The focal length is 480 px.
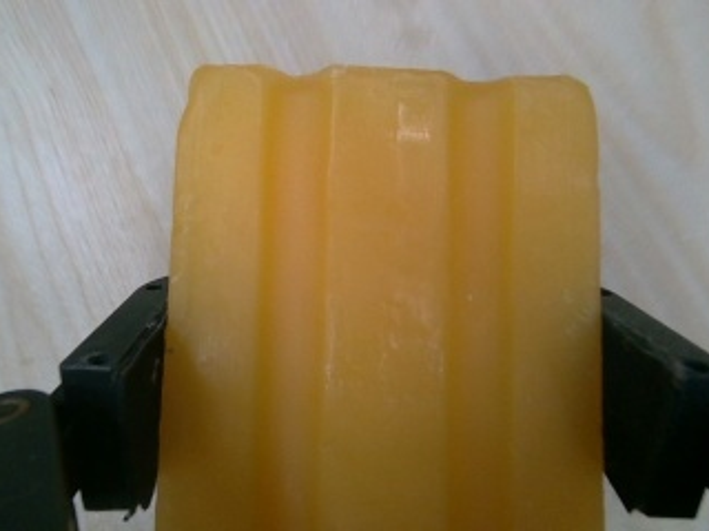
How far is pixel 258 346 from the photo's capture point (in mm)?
76

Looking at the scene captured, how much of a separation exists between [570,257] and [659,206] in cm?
7.1

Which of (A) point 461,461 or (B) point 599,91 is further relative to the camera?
(B) point 599,91

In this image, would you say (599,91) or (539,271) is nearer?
(539,271)

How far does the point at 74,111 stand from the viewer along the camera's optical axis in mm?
119

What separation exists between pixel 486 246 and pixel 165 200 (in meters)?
0.081

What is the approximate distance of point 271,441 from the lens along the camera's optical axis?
0.246 ft

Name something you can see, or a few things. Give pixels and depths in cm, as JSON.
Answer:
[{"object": "cup", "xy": [384, 167], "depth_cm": 7.7}]

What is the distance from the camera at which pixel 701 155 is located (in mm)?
135

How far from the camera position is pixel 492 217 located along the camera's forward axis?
0.260 ft

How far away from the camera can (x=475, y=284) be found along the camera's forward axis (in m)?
0.078

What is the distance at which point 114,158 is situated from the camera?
11.9 cm

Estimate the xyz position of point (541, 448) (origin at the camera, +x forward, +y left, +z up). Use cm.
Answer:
(7.7, -2.9, -2.9)

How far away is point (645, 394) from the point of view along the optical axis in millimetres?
71

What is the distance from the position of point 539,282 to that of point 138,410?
64mm

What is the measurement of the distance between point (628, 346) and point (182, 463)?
70 millimetres

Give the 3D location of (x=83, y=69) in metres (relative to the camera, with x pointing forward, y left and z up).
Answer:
(0.120, 0.071, 0.051)
